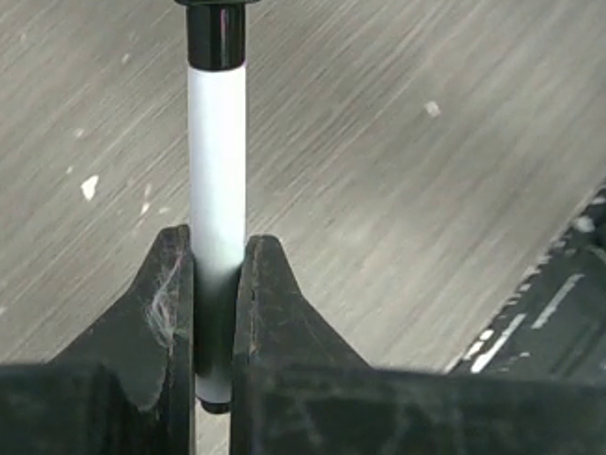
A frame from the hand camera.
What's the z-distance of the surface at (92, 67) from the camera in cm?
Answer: It's roughly 34.7 cm from the lens.
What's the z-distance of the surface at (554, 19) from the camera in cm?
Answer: It's roughly 42.2 cm from the lens.
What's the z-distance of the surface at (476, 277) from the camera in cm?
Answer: It's roughly 39.2 cm from the lens.
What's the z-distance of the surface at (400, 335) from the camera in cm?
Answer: It's roughly 37.7 cm from the lens.
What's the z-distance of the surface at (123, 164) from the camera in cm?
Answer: It's roughly 34.7 cm from the lens.
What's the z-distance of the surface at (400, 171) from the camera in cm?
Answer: It's roughly 38.6 cm from the lens.
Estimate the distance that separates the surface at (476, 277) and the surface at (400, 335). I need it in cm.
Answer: Straight line: 5.2 cm.
